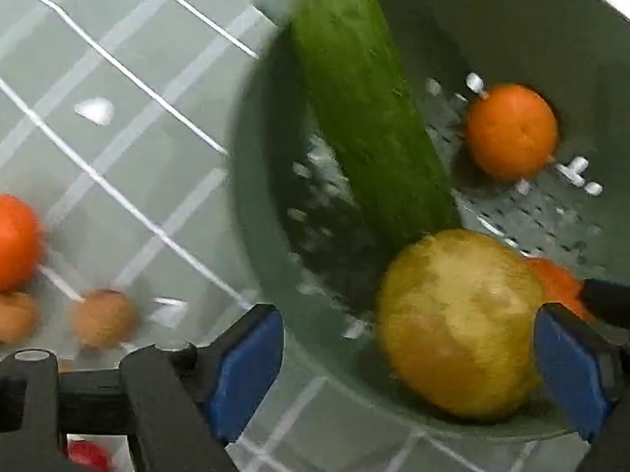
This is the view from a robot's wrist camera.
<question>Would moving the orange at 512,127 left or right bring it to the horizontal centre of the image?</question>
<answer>left</answer>
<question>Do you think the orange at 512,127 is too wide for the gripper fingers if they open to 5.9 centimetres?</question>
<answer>no</answer>
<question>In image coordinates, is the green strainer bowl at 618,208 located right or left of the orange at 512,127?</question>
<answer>right</answer>
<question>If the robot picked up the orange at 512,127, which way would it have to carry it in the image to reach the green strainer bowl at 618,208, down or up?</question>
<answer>down</answer>
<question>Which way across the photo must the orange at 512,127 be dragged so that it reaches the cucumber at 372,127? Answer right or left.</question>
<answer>left</answer>
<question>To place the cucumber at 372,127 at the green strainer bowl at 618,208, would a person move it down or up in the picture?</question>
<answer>down</answer>
